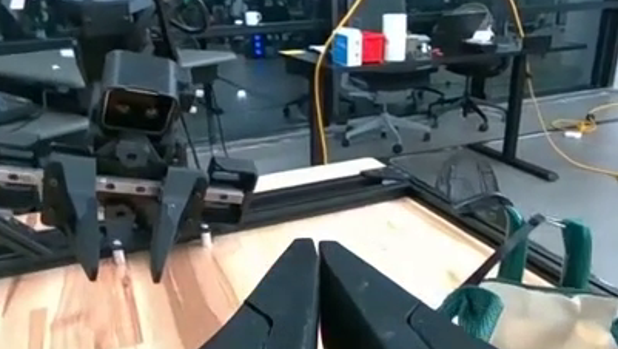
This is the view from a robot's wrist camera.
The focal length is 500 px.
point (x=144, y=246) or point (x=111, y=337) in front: point (x=111, y=337)
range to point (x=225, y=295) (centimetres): 51.1
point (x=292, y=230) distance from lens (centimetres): 64.6
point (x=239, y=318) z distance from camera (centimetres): 6.8
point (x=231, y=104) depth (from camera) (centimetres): 375.5
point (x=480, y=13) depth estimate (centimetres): 283.0
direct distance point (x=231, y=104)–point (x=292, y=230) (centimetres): 321.8
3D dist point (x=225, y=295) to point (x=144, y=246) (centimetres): 14.9
